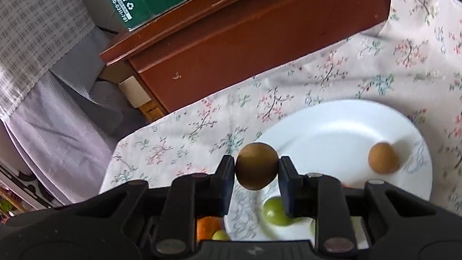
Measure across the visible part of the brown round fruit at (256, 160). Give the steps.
Actual size: about 2.4 cm
Edge pixels: (254, 190), (258, 142)
Size in the image = sqrt((258 - 254)^2 + (190 - 142)^2) = 48 px
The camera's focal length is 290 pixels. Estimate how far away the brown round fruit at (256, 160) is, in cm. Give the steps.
Depth = focal length * actual size / size in the image = 290 * 2.4 / 48 = 14.5 cm
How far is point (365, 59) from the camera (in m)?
0.366
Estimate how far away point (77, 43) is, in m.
0.588
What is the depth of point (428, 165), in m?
0.206
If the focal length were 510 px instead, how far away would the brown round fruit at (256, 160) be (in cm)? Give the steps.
Depth = focal length * actual size / size in the image = 510 * 2.4 / 48 = 25.5 cm
